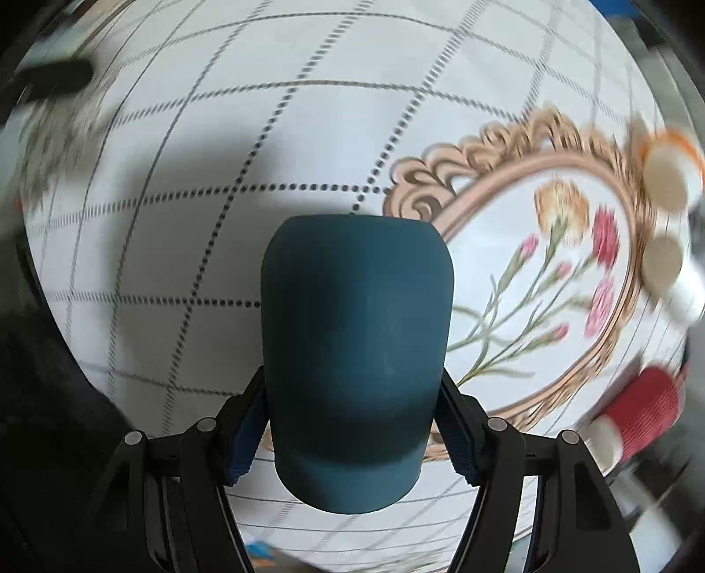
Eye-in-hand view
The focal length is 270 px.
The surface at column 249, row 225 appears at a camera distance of 0.123 meters.
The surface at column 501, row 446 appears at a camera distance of 0.060 meters.
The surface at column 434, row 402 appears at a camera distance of 0.089 meters.
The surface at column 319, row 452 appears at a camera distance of 0.082 meters.
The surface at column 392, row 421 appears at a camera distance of 0.081 meters.
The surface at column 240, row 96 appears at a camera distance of 0.103 meters.
